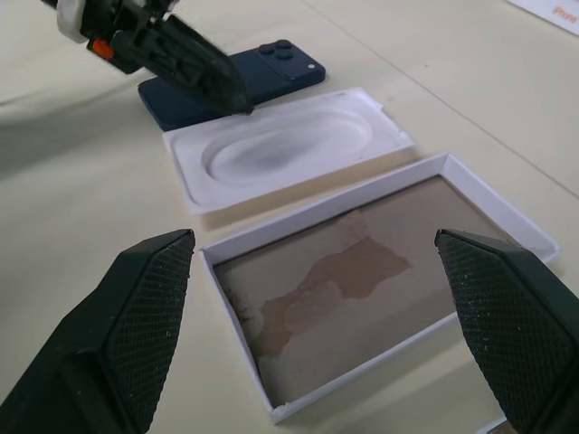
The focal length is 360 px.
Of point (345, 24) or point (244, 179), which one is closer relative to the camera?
point (244, 179)

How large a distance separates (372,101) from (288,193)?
0.423ft

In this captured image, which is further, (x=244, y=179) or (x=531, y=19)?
(x=531, y=19)

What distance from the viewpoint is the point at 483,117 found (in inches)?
11.87

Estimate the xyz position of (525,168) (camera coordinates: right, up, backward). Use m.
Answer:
(0.177, 0.035, -0.259)

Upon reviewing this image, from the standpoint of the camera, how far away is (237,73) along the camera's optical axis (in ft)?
0.90

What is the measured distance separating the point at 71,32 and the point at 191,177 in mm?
116

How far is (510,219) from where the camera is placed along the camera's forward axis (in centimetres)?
22.8

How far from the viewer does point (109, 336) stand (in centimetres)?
5.7

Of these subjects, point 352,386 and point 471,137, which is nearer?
point 352,386

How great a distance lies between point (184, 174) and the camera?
0.26 meters

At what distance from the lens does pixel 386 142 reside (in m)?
0.28

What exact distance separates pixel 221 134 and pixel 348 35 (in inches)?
8.84

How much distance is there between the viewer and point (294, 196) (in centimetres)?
24.7

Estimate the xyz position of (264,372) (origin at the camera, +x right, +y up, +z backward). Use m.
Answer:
(-0.010, -0.075, -0.170)

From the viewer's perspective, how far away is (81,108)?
0.32m

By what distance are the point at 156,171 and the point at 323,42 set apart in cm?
25.4

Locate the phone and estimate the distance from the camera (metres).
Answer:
[264, 78], 0.323 metres
